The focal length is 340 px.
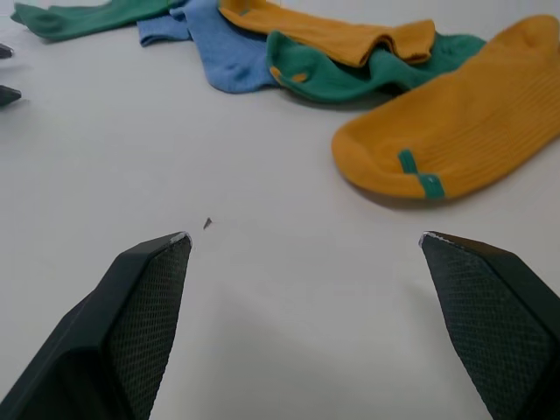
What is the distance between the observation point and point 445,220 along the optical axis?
0.508ft

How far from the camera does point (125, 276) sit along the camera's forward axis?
0.224ft

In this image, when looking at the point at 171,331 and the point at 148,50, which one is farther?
the point at 148,50

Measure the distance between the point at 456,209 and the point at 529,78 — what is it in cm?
12.9

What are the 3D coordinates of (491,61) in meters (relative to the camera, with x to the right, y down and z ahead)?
(0.144, -0.100, 0.228)

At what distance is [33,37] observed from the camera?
14.11 inches

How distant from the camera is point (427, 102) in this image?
206 millimetres

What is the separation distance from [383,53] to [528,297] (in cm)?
20.6

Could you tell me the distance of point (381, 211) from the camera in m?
0.16

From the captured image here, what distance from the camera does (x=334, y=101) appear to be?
0.716 feet

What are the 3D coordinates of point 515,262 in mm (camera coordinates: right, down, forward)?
(50, 11, 71)

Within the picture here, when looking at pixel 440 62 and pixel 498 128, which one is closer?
pixel 498 128

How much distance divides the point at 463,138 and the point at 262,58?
0.516ft

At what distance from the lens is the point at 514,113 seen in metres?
0.20

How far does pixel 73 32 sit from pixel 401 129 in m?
0.34

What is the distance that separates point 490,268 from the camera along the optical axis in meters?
0.07

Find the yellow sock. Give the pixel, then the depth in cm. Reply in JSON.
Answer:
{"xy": [455, 132], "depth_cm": 18.7}

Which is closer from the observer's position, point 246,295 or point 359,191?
point 246,295
